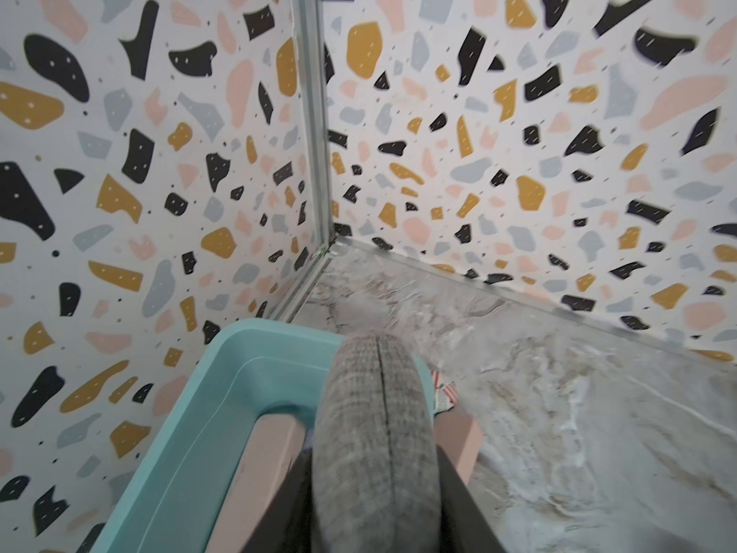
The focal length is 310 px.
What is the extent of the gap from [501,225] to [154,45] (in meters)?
0.510

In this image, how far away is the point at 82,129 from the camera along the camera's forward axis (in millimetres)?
254

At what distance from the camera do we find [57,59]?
0.230 m

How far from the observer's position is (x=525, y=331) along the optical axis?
543mm

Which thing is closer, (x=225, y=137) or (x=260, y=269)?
(x=225, y=137)

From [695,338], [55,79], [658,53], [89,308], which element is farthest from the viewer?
[695,338]

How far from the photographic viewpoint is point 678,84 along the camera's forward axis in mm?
357

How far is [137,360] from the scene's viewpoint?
355 millimetres

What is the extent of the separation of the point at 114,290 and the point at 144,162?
12.3cm

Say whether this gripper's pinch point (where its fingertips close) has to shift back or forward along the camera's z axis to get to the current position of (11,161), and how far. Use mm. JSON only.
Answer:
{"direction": "forward", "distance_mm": 128}

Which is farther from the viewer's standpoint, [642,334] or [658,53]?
[642,334]

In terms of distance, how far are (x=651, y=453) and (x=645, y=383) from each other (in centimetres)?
11.0

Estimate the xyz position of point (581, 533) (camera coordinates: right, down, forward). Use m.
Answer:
(0.257, 0.291, 0.363)

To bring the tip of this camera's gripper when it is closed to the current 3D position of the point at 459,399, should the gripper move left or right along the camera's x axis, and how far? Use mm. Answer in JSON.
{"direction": "right", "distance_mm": 137}

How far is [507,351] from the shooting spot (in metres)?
0.516

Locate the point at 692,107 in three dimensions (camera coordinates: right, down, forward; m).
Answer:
(0.373, -0.182, 0.364)

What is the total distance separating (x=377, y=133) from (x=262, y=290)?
31.9cm

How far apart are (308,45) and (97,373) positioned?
46.0 cm

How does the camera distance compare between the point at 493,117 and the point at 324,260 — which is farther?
the point at 324,260

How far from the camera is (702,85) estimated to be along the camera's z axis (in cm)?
35.1

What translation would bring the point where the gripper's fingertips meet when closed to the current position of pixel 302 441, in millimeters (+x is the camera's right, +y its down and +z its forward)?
(-86, 150, 307)

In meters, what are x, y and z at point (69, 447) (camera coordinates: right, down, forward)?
(-0.303, 0.162, 0.307)

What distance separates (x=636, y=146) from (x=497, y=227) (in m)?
0.203

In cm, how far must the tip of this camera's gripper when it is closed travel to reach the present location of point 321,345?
23.6

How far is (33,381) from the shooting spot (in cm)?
26.6

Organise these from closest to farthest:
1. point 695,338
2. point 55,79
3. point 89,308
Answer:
point 55,79 < point 89,308 < point 695,338

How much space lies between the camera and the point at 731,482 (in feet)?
1.331
